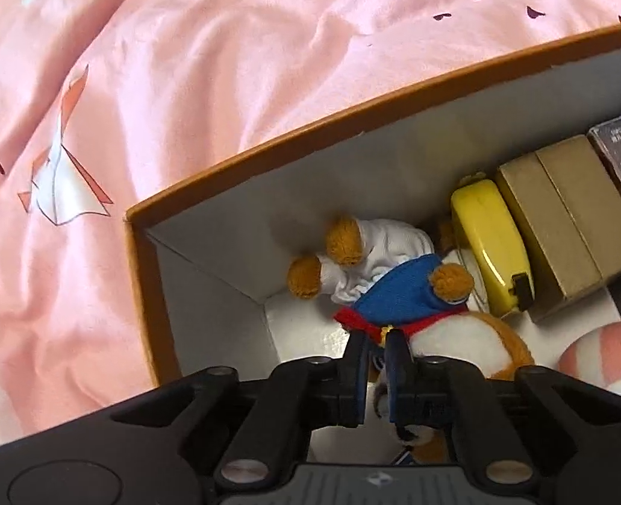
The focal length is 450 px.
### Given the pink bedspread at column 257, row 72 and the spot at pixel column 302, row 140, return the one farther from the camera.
pink bedspread at column 257, row 72

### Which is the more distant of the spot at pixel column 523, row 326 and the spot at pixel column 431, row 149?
spot at pixel column 523, row 326

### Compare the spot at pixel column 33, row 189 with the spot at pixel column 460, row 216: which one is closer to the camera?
spot at pixel column 460, row 216

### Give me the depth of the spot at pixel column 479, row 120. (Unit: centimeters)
13.5

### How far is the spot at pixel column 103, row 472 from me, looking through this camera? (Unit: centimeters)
5.8

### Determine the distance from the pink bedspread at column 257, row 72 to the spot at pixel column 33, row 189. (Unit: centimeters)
18.7

